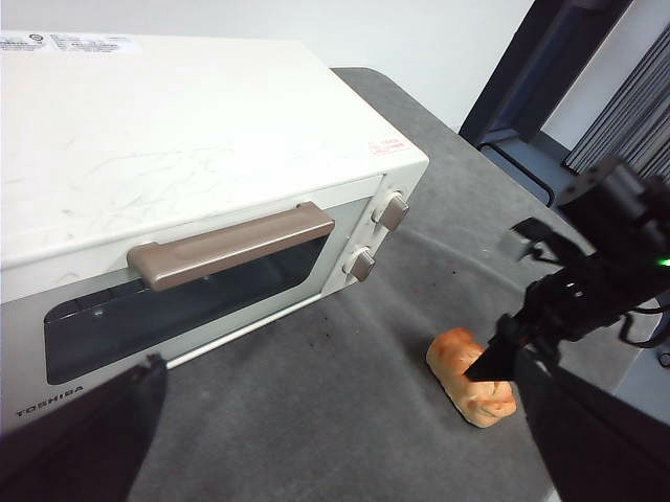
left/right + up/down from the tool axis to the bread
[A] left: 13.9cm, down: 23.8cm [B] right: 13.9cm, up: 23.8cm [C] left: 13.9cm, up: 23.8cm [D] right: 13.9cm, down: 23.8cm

D

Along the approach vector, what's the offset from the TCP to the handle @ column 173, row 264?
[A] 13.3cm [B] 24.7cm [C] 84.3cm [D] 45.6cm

A

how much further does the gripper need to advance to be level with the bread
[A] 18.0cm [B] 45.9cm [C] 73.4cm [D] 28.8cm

D

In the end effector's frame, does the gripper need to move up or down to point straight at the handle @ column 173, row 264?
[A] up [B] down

B

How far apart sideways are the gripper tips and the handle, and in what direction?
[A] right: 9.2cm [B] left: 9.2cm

B

